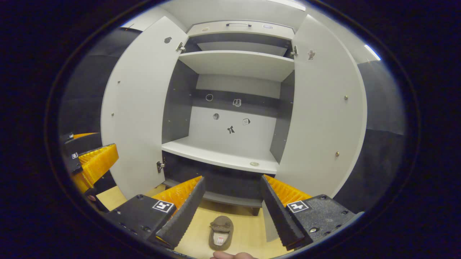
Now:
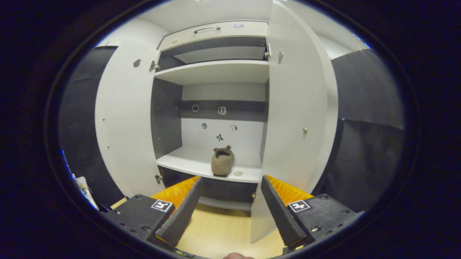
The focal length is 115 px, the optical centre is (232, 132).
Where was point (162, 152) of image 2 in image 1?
[168, 138]
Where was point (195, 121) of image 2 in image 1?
[207, 111]
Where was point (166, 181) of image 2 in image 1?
[167, 170]
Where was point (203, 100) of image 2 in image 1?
[218, 91]
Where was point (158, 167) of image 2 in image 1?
[162, 152]
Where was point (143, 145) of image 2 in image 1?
[151, 123]
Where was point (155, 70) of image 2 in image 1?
[180, 51]
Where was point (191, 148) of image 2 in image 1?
[199, 137]
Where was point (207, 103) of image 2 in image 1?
[222, 94]
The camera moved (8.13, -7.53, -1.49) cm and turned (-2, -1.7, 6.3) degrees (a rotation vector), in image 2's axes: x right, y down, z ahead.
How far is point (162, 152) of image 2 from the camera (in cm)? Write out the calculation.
Match in image 1: (168, 138)
Lens distortion: too large to triangulate
Depth by eye ≈ 50.9 cm
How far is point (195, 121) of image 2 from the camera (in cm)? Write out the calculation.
Match in image 1: (207, 111)
Lens distortion: small
With the camera's turn undone = (207, 111) rotated by (2, 1.7, -6.3) degrees = (208, 110)
Shift in x = 208 − 195 = 13 px
Pixels from centre = 208 − 232 = -24 px
Depth = (focal length × move right − pixels from centre × move ahead) ÷ shift = (115 × 8.13 − (-24) × (-1.49)) ÷ 13 = (934.95 − 35.76) ÷ 13 = 899.19 ÷ 13 = 69.2 cm
